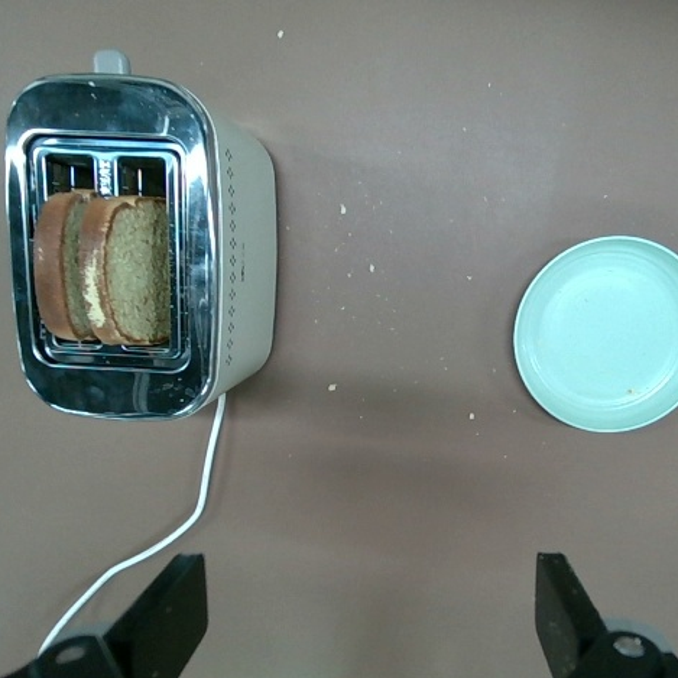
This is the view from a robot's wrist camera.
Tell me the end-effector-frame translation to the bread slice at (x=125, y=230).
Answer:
18.2cm to the left / 12.6cm up / 22.5cm forward
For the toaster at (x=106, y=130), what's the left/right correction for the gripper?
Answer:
19.9cm to the left
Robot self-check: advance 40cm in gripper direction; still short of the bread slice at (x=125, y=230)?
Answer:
no
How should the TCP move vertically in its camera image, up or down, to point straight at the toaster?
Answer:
up
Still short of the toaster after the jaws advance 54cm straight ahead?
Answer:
no
